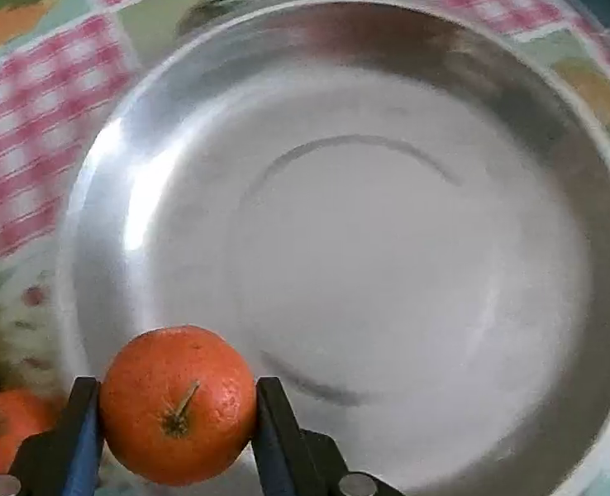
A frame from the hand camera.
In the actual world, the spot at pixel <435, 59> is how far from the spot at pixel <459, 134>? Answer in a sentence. The straight-line distance between the spot at pixel <435, 59> and the spot at pixel <459, 134> is 3.6 cm.
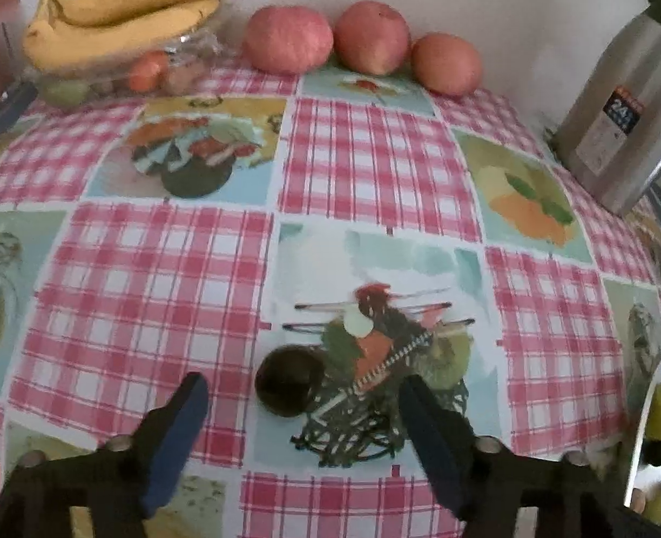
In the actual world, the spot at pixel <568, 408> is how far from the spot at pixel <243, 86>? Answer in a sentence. The straight-line distance between the spot at pixel <568, 408> and the spot at pixel <243, 86> is 32.9 cm.
